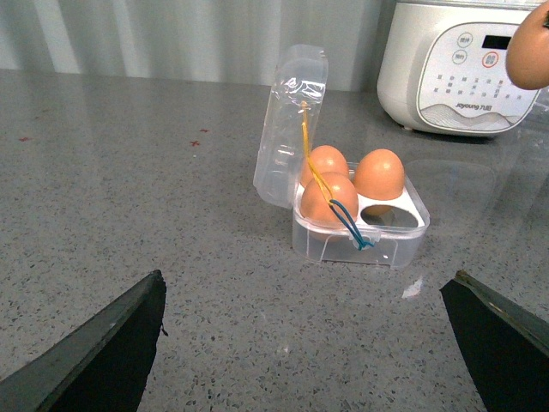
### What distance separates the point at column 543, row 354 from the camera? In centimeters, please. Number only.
6.9

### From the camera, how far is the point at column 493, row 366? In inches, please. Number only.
3.2

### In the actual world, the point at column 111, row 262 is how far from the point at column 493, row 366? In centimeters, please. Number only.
23.2

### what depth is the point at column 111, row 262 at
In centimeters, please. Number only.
24.2

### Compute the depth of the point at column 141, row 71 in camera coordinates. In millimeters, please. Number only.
725

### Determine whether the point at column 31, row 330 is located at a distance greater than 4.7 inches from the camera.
Yes.

